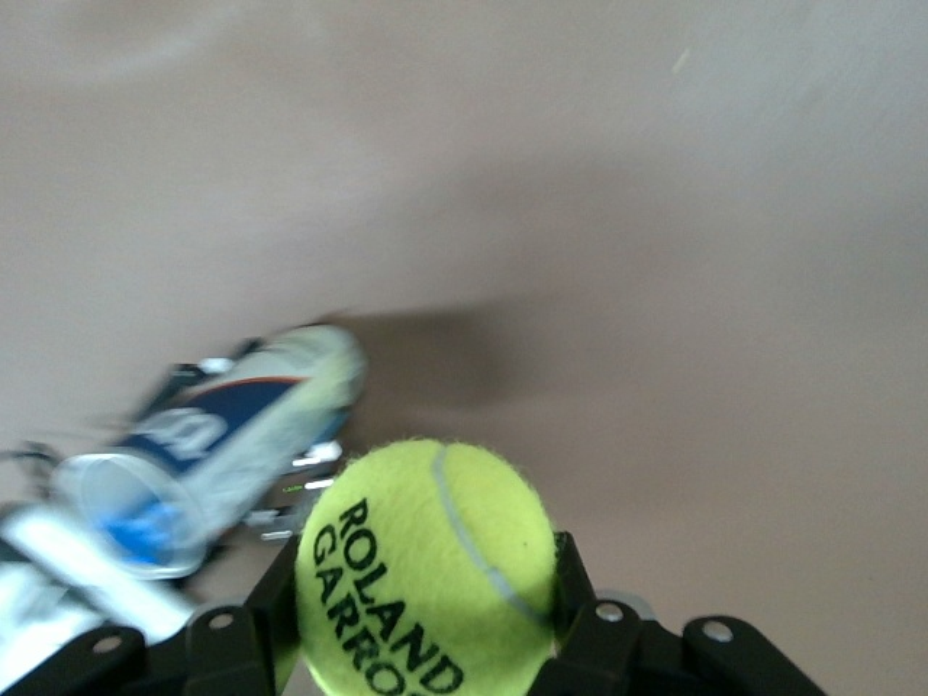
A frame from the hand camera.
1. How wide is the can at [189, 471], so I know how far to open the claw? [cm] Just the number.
7.7
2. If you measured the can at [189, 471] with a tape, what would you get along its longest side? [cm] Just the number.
20.3
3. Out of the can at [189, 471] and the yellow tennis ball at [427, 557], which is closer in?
yellow tennis ball
